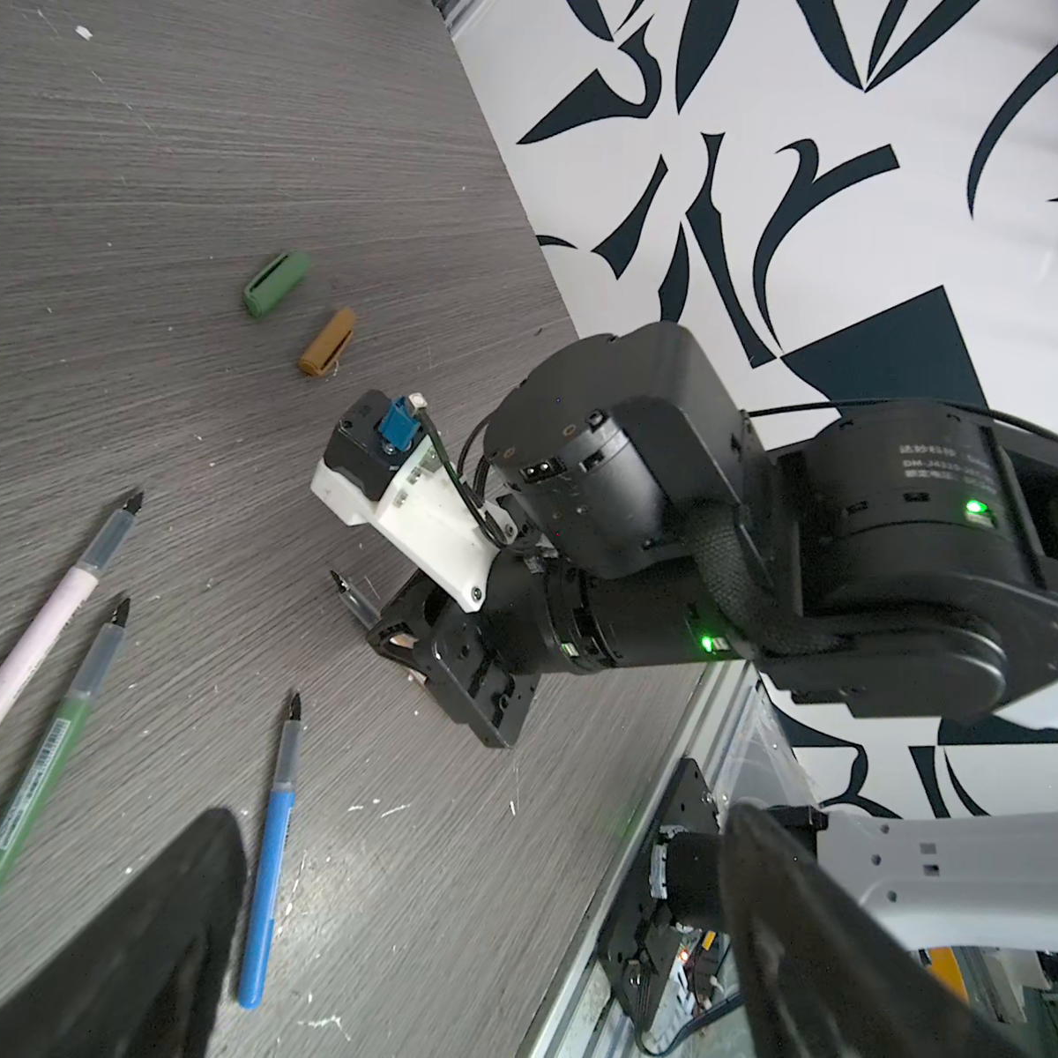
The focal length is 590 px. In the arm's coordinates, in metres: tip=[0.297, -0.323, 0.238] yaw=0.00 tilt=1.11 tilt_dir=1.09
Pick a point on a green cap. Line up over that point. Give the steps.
Green cap: pixel (277, 283)
Going straight down, the gripper lands at: (93, 829)
Gap right in the image ≈ 0.027 m
Gap up in the image ≈ 0.280 m
Image right, in the arm's axes = (cos(yaw), sin(yaw)) = (cos(0.00), sin(0.00)) = (1.000, 0.000)
Image up, in the arm's axes = (-sin(yaw), cos(yaw)) = (0.000, 1.000)
Move = gap right × image right + gap up × image up = 0.027 × (1.000, 0.000) + 0.280 × (0.000, 1.000) = (0.027, 0.280) m
New position = tip + move = (0.297, -0.323) + (0.027, 0.280) = (0.324, -0.043) m
Length of the move = √(0.027² + 0.280²) = 0.281 m
Lined up already (within 0.02 m)? 0.281 ≥ 0.02, so no
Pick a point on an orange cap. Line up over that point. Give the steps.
Orange cap: pixel (327, 340)
Going straight down, the gripper lands at: (93, 829)
Gap right in the image ≈ 0.065 m
Gap up in the image ≈ 0.259 m
Image right, in the arm's axes = (cos(yaw), sin(yaw)) = (cos(0.00), sin(0.00)) = (1.000, 0.000)
Image up, in the arm's axes = (-sin(yaw), cos(yaw)) = (0.000, 1.000)
Move = gap right × image right + gap up × image up = 0.065 × (1.000, 0.000) + 0.259 × (0.000, 1.000) = (0.065, 0.259) m
New position = tip + move = (0.297, -0.323) + (0.065, 0.259) = (0.362, -0.064) m
Length of the move = √(0.065² + 0.259²) = 0.267 m
Lined up already (within 0.02 m)? 0.267 ≥ 0.02, so no
